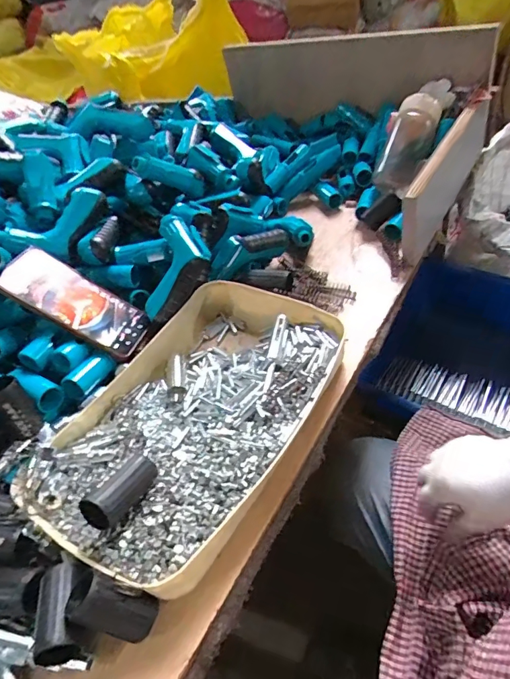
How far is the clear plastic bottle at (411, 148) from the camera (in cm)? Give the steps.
Edges: (423, 93), (392, 192)
Real span ≈ 17.4 cm
Span in pixels = √((423 - 392)² + (192 - 93)²) = 104 px
Focal length ≈ 430 px
Depth = focal length × real span / span in pixels = 430 × 17.4 / 104 = 71.9 cm
